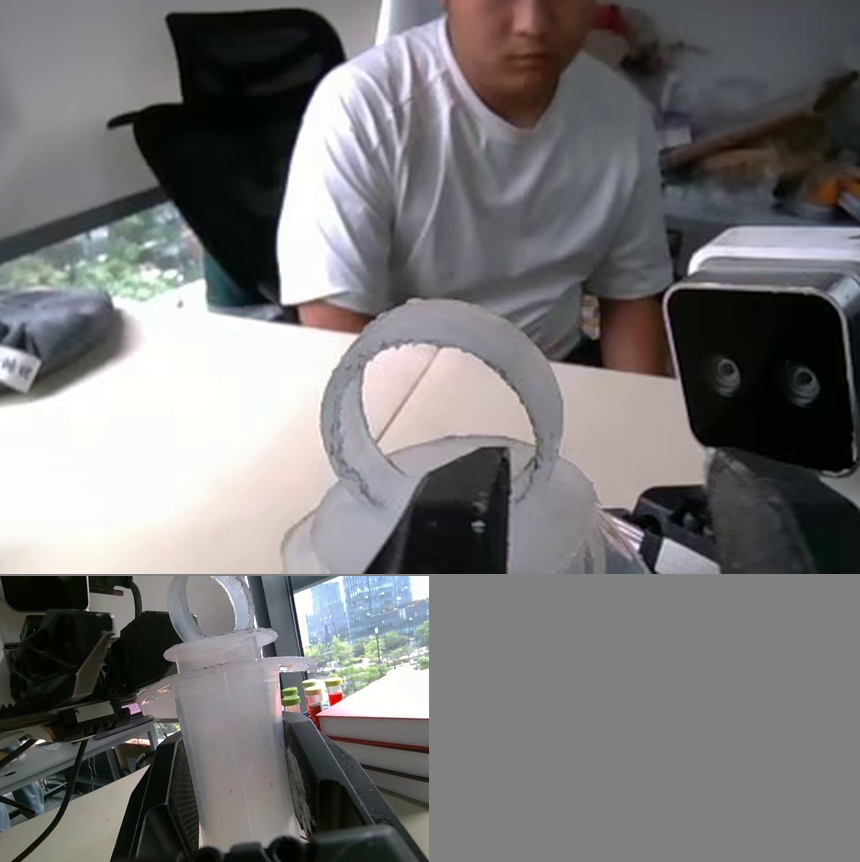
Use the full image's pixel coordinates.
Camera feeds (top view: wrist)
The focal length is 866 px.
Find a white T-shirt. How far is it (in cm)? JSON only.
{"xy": [483, 171], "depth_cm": 97.2}
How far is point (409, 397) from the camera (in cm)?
63.5
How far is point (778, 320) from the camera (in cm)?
16.9
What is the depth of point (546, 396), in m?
0.137
